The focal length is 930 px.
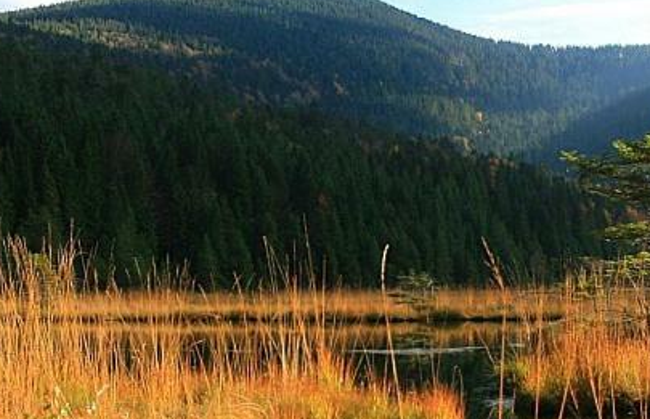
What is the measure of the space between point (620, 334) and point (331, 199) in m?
52.2

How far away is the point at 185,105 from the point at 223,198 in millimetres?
22242

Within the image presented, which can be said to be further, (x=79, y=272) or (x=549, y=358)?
(x=79, y=272)

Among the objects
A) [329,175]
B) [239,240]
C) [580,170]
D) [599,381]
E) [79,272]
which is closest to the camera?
[599,381]

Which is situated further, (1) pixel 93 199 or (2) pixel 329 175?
(2) pixel 329 175

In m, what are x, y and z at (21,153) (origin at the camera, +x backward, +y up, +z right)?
(-58.10, 3.42, -18.76)

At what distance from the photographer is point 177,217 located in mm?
57603

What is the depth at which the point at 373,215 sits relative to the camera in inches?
2511

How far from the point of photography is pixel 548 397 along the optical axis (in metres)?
9.81

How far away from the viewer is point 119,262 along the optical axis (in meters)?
46.2

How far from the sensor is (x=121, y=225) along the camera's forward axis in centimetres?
4927

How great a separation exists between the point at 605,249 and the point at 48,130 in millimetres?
43928

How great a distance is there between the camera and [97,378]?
6881 mm

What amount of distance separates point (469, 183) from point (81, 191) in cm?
3203

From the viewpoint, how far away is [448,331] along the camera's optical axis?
22.7 metres

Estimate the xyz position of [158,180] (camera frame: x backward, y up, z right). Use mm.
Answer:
(-61600, 1851, -10989)

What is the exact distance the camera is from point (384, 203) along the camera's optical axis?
65.8 meters

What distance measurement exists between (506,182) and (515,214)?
4.17 m

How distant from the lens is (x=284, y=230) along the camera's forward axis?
59888 mm

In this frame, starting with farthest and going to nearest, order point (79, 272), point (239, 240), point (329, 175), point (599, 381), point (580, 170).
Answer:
point (329, 175)
point (239, 240)
point (79, 272)
point (580, 170)
point (599, 381)

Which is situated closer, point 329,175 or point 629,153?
point 629,153

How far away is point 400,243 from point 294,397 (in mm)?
50133

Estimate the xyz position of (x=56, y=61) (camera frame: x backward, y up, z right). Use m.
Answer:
(-80.94, 12.54, -22.93)
